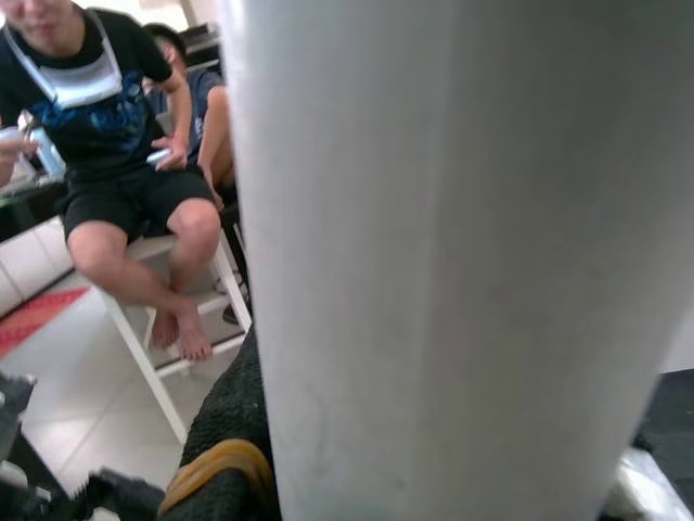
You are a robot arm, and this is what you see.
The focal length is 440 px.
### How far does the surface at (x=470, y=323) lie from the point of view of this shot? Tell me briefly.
The camera depth at the surface at (x=470, y=323) is 46 mm.

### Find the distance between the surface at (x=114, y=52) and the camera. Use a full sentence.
Seen from the camera, the surface at (x=114, y=52) lies at a depth of 1042 mm.

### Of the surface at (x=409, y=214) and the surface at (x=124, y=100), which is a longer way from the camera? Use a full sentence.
Of the surface at (x=409, y=214) and the surface at (x=124, y=100), the one farther from the camera is the surface at (x=124, y=100).

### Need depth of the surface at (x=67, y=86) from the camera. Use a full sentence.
The surface at (x=67, y=86) lies at roughly 994 mm from the camera.

